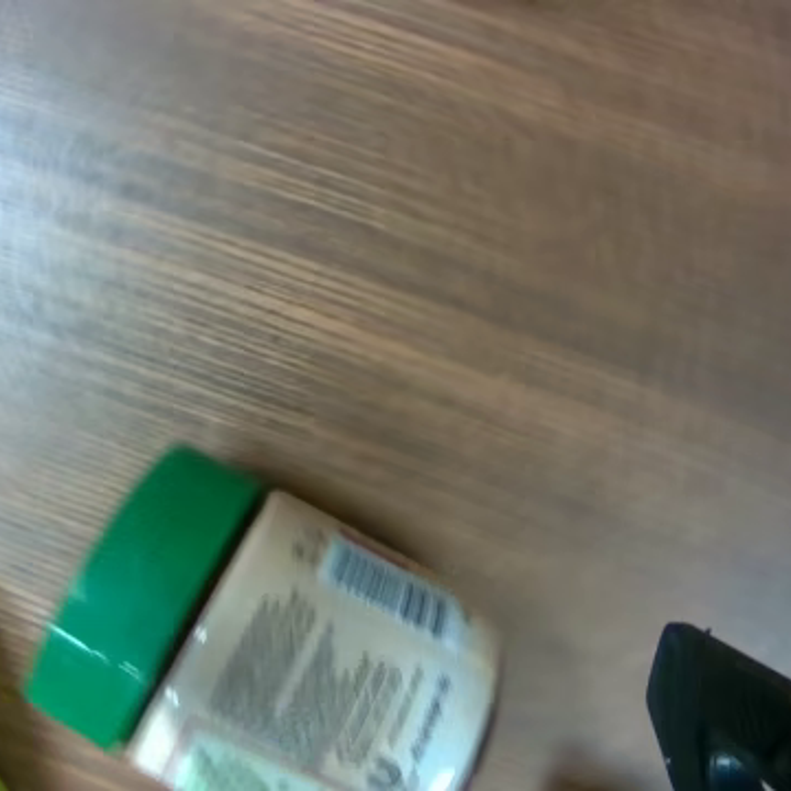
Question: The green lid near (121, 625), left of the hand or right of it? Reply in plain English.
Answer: With respect to the fingers, the green lid near (121, 625) is located on the left.

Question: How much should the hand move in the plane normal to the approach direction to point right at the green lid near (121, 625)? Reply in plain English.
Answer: Aligning the claw with the green lid near (121, 625) in the end effector's frame takes 34 mm to the left and 21 mm down.

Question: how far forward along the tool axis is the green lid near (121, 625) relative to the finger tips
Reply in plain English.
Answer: The gripper's remaining advance to be level with the green lid near (121, 625) is 29 mm.

